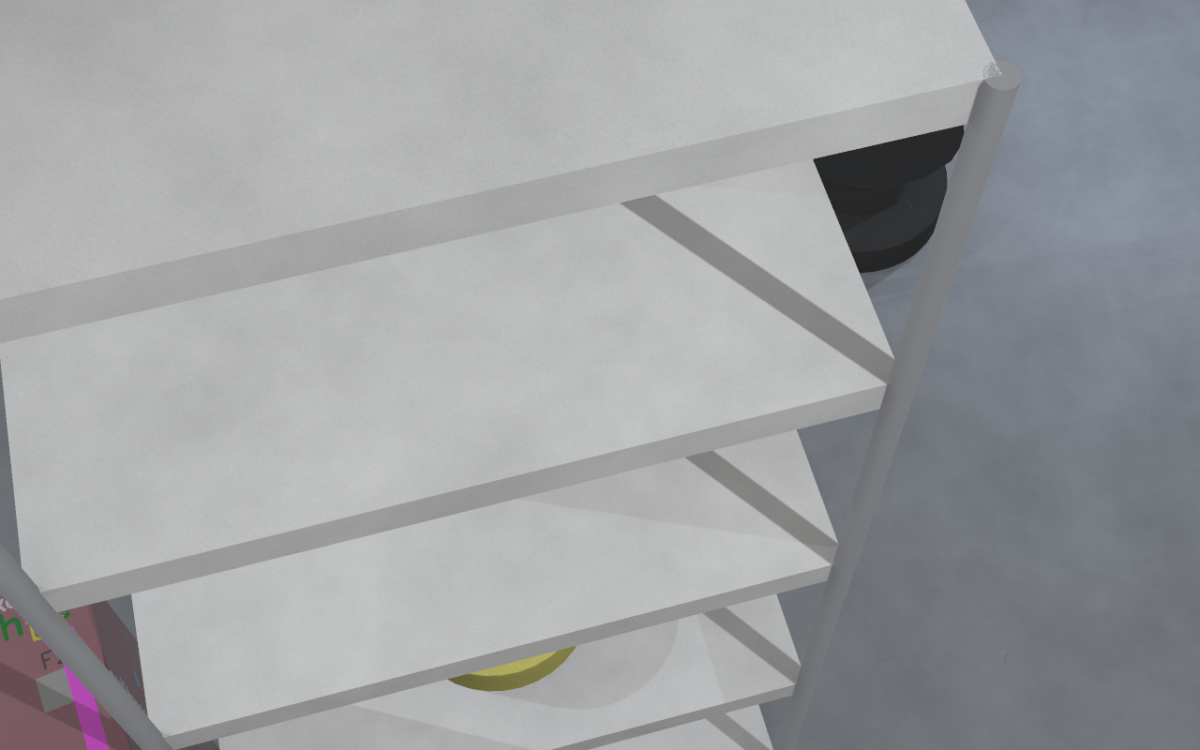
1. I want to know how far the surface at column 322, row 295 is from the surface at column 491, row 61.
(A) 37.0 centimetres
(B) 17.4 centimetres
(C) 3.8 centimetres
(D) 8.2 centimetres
B
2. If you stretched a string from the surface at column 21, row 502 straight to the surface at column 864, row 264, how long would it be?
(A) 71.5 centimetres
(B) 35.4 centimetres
A
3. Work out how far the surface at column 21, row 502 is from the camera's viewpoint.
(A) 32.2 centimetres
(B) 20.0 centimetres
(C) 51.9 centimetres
C
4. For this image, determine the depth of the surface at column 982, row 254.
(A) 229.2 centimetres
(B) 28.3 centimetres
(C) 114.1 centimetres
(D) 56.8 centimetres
C
